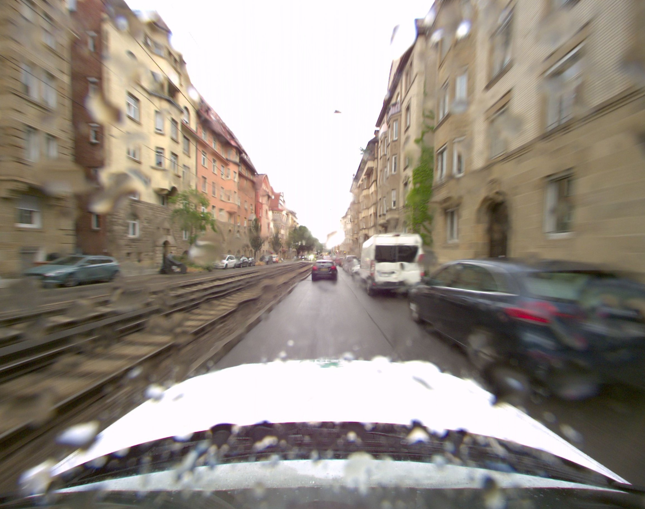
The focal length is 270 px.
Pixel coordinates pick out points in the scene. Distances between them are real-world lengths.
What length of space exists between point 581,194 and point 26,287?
2014 cm

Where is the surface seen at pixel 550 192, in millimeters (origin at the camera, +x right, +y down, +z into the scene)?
(7072, -1917, 8570)

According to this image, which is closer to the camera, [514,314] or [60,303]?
[514,314]

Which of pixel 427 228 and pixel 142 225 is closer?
pixel 427 228

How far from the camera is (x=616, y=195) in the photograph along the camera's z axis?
21.0 feet

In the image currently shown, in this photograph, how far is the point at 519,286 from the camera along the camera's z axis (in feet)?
10.4

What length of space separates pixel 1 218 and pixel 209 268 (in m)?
14.2

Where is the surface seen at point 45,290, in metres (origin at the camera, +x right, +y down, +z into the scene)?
(-11.44, 1.44, 10.83)

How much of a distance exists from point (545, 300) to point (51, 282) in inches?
657

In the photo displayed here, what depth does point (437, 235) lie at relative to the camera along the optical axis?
1664 cm

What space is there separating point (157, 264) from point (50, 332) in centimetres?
2330

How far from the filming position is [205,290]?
39.9ft

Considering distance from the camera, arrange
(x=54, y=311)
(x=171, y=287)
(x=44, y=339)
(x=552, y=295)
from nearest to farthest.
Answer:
(x=552, y=295) < (x=44, y=339) < (x=54, y=311) < (x=171, y=287)

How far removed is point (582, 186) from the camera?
7.26m

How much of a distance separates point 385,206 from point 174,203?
20.0 m

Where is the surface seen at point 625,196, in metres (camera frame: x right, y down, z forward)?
(6.77, -1.28, 6.20)

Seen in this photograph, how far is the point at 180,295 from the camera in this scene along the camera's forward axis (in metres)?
10.0

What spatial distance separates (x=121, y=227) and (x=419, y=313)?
23789mm

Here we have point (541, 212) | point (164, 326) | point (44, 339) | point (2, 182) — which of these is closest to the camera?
point (44, 339)

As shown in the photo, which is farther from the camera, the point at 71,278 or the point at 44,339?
the point at 71,278

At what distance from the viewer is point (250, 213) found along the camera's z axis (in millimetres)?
55952

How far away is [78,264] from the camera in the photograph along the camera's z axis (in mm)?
12617

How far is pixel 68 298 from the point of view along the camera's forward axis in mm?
8909
